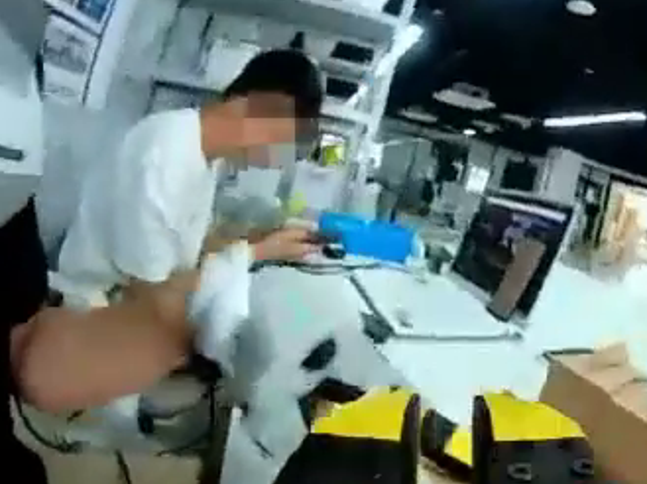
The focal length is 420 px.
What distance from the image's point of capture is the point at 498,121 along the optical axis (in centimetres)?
547.4

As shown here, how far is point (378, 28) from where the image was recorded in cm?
211.6

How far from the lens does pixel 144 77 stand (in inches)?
90.93

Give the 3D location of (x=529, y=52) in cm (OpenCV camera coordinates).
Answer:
(207.4, -200.1, 360.6)

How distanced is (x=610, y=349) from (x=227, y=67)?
2231 millimetres

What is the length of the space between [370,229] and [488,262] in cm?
41.2

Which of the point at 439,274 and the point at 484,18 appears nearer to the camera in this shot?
the point at 439,274

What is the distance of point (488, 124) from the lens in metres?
5.506

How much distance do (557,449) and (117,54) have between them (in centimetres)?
244.4

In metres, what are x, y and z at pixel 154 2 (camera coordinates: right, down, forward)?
(-1.148, -1.366, 2.097)

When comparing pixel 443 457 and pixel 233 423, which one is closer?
pixel 443 457

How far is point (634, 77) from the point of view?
304.9 cm

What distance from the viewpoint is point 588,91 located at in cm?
387.4

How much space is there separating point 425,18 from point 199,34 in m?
2.299

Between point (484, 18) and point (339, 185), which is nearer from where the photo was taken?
point (339, 185)

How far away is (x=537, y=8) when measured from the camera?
107.54 inches

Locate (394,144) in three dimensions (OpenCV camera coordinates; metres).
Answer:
(1.047, -1.471, 6.088)

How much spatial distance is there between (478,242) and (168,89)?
222.2cm

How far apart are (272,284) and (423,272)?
0.853 metres

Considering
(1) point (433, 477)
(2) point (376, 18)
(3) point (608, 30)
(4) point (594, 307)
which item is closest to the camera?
(1) point (433, 477)

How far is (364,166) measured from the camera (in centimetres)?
209.7

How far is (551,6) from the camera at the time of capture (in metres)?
2.604

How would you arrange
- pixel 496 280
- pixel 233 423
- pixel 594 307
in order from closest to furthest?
pixel 233 423, pixel 496 280, pixel 594 307
